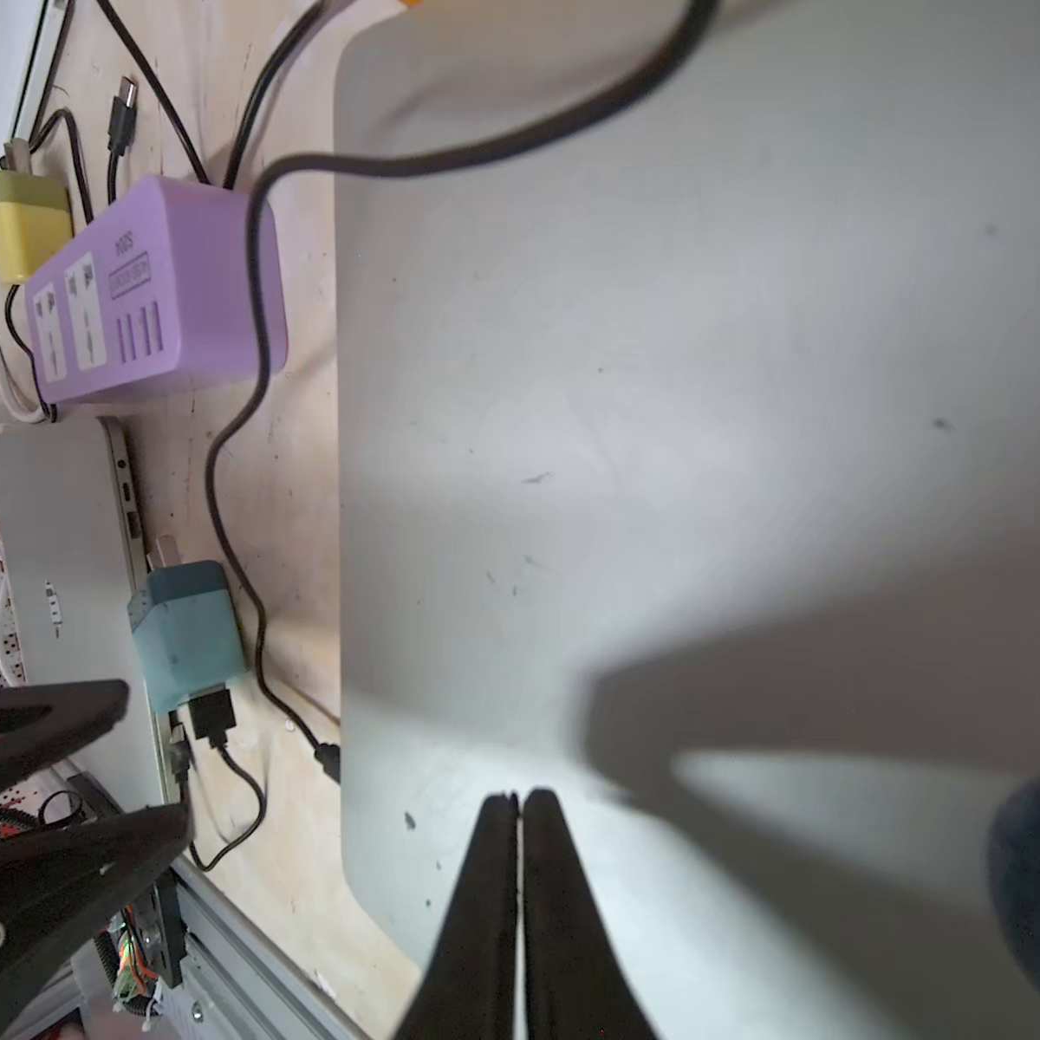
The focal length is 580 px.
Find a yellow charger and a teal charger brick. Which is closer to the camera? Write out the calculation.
Yellow charger: at (24, 200), depth: about 27.5 cm
Teal charger brick: at (186, 633), depth: about 21.7 cm
Depths: 21.7 < 27.5
Closer: teal charger brick
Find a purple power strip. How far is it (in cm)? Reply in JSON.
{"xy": [139, 315], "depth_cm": 17.4}
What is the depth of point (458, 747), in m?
0.134
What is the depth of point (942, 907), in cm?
7.5
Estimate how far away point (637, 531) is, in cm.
9.6
